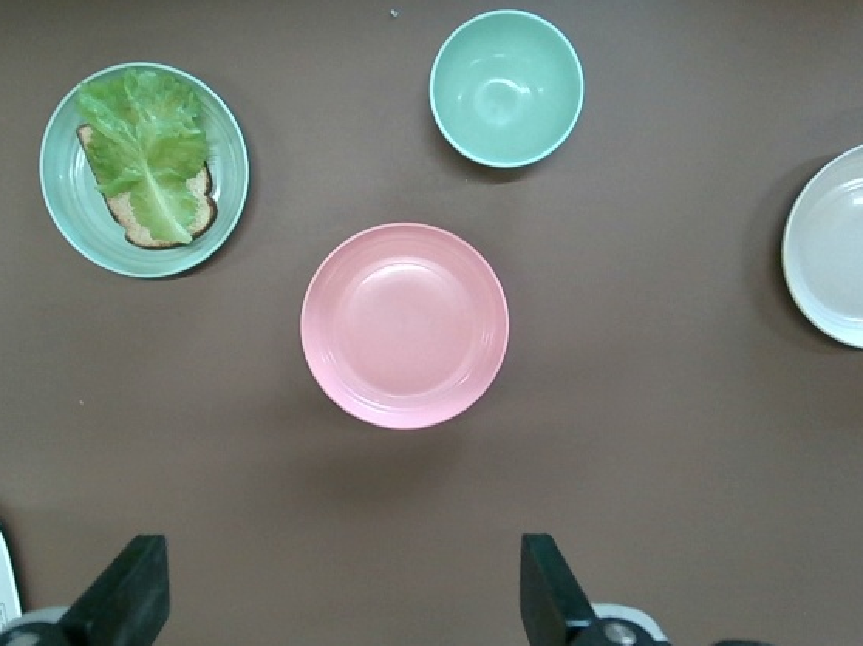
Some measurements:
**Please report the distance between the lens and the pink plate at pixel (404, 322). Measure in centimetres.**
~58.6 cm

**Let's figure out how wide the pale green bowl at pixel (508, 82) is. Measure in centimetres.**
~13.4 cm

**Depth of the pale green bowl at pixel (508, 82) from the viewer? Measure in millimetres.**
~559 mm

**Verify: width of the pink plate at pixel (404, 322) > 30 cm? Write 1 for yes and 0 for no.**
0

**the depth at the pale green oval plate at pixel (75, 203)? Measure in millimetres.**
~579 mm

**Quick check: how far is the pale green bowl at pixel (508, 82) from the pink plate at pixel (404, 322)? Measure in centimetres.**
~24.6 cm

